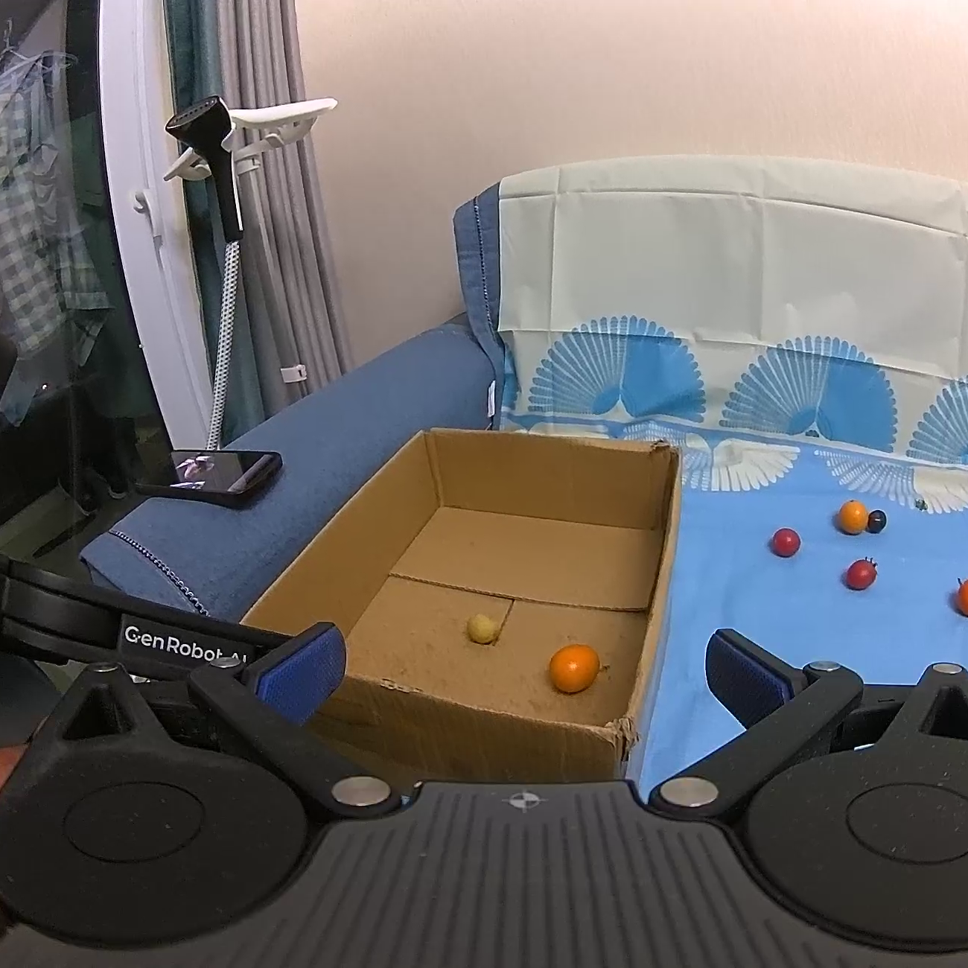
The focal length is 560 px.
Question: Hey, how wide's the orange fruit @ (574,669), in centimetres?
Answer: 4.0 centimetres

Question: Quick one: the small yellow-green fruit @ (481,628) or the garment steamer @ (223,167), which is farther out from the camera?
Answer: The garment steamer

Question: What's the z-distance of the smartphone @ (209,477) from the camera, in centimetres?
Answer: 47.0 centimetres

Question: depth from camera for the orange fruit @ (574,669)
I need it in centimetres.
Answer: 40.8 centimetres

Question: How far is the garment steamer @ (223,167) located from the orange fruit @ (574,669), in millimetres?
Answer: 911 millimetres

